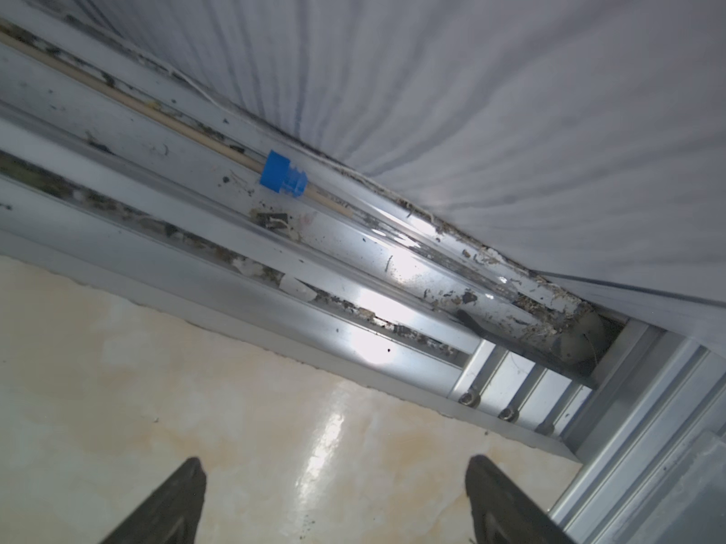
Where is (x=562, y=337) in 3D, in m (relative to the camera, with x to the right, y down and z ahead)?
(0.129, 0.041, 0.208)

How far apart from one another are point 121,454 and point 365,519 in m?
0.126

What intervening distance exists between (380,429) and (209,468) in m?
0.083

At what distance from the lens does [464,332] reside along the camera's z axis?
0.161 m

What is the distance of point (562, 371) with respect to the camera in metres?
0.182

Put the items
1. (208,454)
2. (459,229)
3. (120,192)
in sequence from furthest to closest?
(459,229), (208,454), (120,192)

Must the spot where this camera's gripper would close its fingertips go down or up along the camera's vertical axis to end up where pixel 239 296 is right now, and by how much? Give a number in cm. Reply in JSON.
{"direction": "up", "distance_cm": 4.5}

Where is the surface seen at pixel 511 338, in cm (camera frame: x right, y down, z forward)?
(9.3, 4.0, 20.0)

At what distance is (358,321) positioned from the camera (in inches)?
5.90

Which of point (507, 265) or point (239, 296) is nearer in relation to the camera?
point (239, 296)

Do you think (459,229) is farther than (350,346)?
Yes

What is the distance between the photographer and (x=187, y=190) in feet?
0.446

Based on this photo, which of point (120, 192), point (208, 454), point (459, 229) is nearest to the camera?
point (120, 192)

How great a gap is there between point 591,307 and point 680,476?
110 mm

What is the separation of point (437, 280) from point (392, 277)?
0.027 metres

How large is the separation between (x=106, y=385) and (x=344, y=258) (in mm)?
118

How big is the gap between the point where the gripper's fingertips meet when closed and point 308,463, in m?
0.065

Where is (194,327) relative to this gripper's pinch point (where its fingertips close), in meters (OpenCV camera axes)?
(-0.060, -0.035, 0.024)

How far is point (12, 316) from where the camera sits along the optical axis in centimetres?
10.1

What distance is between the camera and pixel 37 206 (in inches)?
4.13

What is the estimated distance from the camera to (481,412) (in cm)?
17.5

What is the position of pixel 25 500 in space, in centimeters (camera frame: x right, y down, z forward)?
(-15.2, 9.6, 11.9)

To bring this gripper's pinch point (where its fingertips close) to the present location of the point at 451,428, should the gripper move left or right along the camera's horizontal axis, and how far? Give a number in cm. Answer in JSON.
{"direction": "right", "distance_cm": 5.1}

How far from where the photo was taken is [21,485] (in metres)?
0.117

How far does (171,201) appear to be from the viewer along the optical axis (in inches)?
4.55

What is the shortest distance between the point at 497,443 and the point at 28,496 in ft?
0.737

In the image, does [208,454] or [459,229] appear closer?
[208,454]
